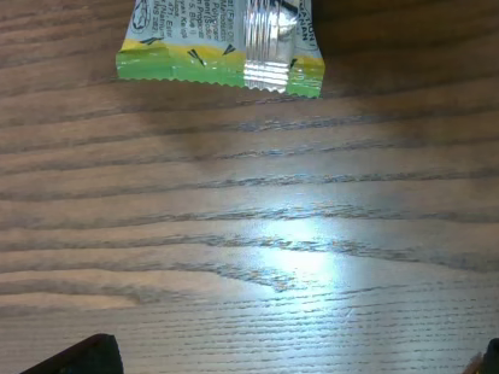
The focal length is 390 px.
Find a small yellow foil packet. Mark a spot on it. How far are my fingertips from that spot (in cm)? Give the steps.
Where the fingertips would meet: pixel (293, 356), depth ~ 9.5 cm
Small yellow foil packet: pixel (234, 42), depth ~ 10.3 cm
Ahead = object depth - fingertip depth = 10.3 - 9.5 = 0.8 cm
Right of the fingertips ~ -1.6 cm
Down from the fingertips ~ -8.0 cm
Straight-line distance = sqrt(ahead**2 + right**2 + down**2) = sqrt(0.8**2 + (-1.6)**2 + (-8.0)**2) = 8.2 cm
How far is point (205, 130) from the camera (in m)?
0.13
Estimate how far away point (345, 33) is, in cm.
11.7
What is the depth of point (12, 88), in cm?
13.3
